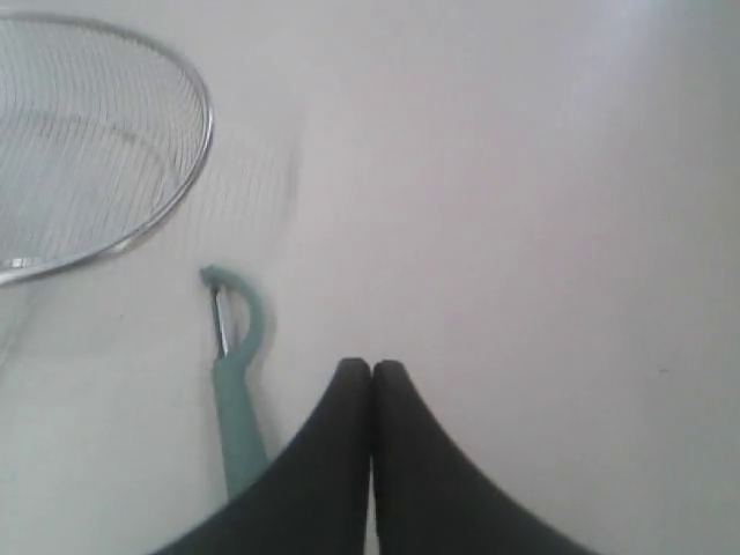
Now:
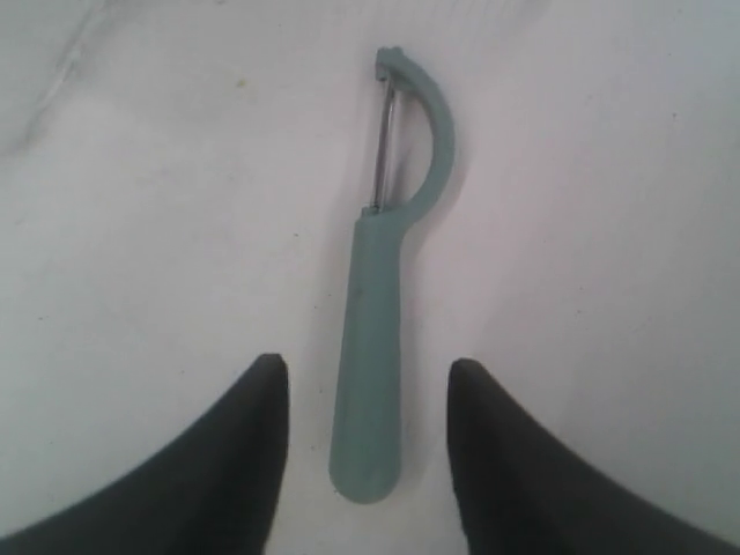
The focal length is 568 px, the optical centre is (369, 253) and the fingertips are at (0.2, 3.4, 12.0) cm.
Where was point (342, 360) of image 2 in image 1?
[222, 454]
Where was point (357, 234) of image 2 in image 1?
[214, 375]
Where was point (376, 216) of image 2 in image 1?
[223, 360]
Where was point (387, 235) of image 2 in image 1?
[233, 368]
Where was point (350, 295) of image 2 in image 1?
[218, 415]
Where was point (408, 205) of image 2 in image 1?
[242, 346]
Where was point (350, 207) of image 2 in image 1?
[208, 364]
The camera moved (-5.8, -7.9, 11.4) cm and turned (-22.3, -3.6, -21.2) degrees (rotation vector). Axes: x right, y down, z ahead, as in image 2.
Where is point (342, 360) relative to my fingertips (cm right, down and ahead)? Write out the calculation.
Same point in image 1: (222, 454)
Lens distortion: small
Without the rotation = (222, 454) rotated by (22.3, 3.6, 21.2) degrees = (245, 173)
Disparity in y = 173 - 360 = -187 px
Pixels from centre = 173 - 253 = -80 px
Depth = (focal length * move down - pixels from centre * move ahead) / disparity = (568 * (-7.9) - (-80) * 11.4) / (-187) = (-4487.2 - (-912)) / (-187) = -3575.2 / (-187) = 19.1 cm
Right of the camera = (x - centre x) * depth / focal length = (342 - 369) * 19.1 / 568 = -0.9 cm
Down from the camera = (y - centre y) * depth / focal length = (360 - 253) * 19.1 / 568 = 3.6 cm
From the fingertips = (right, down, depth) - fingertips = (-0.9, 3.6, 19.1) - (0.2, 3.4, 12.0) = (-1.1, 0.2, 7.1) cm
Between the fingers? no
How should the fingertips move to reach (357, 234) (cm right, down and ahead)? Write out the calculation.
Same point in image 1: (214, 375)
Lens distortion: small
Without the rotation = (214, 375) rotated by (22.3, 3.6, 21.2) degrees = (257, 98)
Disparity in y = 98 - 234 = -136 px
Pixels from centre = 98 - 253 = -155 px
Depth = (focal length * move down - pixels from centre * move ahead) / disparity = (568 * (-7.9) - (-155) * 11.4) / (-136) = (-4487.2 - (-1767)) / (-136) = -2720.2 / (-136) = 20.0 cm
Right of the camera = (x - centre x) * depth / focal length = (357 - 369) * 20.0 / 568 = -0.4 cm
Down from the camera = (y - centre y) * depth / focal length = (234 - 253) * 20.0 / 568 = -0.7 cm
From the fingertips = (right, down, depth) - fingertips = (-0.4, -0.7, 20.0) - (0.2, 3.4, 12.0) = (-0.6, -4.1, 8.0) cm
Between the fingers? no
